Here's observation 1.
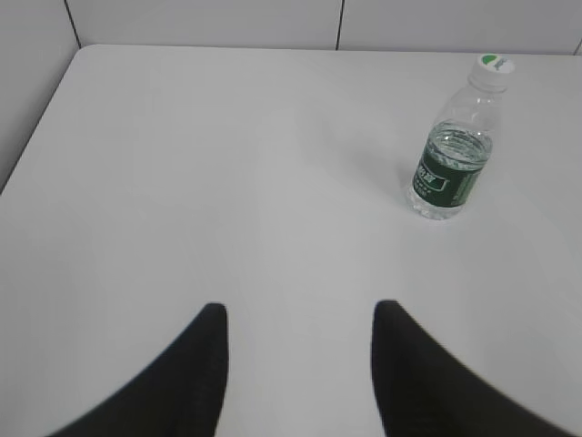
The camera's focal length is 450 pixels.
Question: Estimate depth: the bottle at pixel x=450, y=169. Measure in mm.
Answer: I'd estimate 433 millimetres.

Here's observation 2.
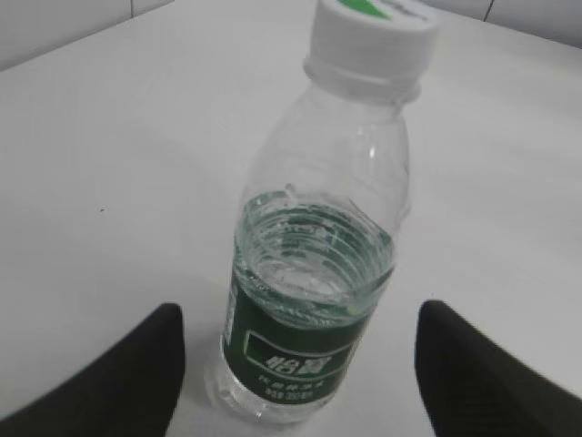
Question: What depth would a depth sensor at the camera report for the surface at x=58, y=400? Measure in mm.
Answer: That's 75 millimetres.

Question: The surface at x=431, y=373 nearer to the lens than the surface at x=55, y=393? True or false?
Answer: False.

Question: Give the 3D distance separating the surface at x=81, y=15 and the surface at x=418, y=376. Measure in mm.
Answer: They're about 489 millimetres apart.

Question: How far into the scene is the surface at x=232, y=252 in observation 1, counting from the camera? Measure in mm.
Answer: The depth is 441 millimetres.

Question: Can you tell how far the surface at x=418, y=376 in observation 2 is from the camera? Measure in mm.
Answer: It's about 117 millimetres away.

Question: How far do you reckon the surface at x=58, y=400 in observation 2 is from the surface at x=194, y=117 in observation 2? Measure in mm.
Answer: Roughly 331 millimetres in a straight line.

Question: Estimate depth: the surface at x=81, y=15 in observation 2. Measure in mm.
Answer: I'd say 464 millimetres.

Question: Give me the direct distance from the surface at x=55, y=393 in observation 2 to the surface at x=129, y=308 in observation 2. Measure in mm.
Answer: About 164 millimetres.

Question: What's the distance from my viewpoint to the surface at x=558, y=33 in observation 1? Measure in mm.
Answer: It's roughly 723 millimetres from the lens.

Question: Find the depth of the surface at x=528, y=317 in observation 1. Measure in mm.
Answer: Somewhere near 405 millimetres.

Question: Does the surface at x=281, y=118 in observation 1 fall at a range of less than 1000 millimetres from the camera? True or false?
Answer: True.

